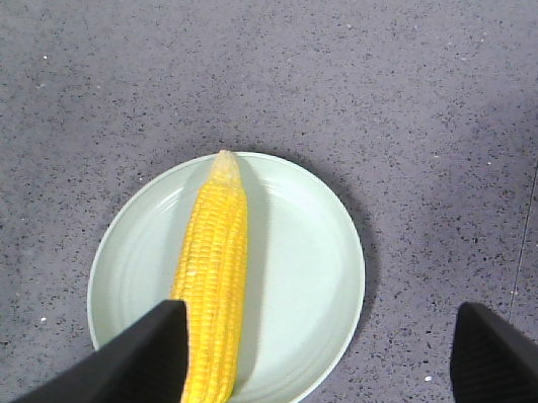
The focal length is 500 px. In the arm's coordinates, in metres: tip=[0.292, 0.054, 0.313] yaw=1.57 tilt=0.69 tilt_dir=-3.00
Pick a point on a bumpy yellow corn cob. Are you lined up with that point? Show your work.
Bumpy yellow corn cob: pixel (210, 273)
Spot straight below the gripper: (353, 362)
Gap right in the image ≈ -0.091 m
Gap up in the image ≈ 0.053 m
Image right, in the arm's axes = (cos(yaw), sin(yaw)) = (cos(1.57), sin(1.57)) = (0.001, 1.000)
Image up, in the arm's axes = (-sin(yaw), cos(yaw)) = (-1.000, 0.001)
Move = gap right × image right + gap up × image up = -0.091 × (0.001, 1.000) + 0.053 × (-1.000, 0.001) = (-0.053, -0.091) m
Target = tip + move = (0.292, 0.054) + (-0.053, -0.091) = (0.239, -0.037) m
Distance to move = √((-0.053)² + (-0.091)²) = 0.105 m
Lined up (within 0.02 m)? 0.105 ≥ 0.02, so no
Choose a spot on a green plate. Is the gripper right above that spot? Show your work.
Green plate: pixel (305, 294)
Spot straight below the gripper: (353, 362)
Gap right in the image ≈ -0.034 m
Gap up in the image ≈ 0.046 m
Image right, in the arm's axes = (cos(yaw), sin(yaw)) = (cos(1.57), sin(1.57)) = (0.001, 1.000)
Image up, in the arm's axes = (-sin(yaw), cos(yaw)) = (-1.000, 0.001)
Move = gap right × image right + gap up × image up = -0.034 × (0.001, 1.000) + 0.046 × (-1.000, 0.001) = (-0.046, -0.034) m
Target = tip + move = (0.292, 0.054) + (-0.046, -0.034) = (0.246, 0.020) m
Distance to move = √((-0.046)² + (-0.034)²) = 0.057 m
Lined up (within 0.02 m)? 0.057 ≥ 0.02, so no
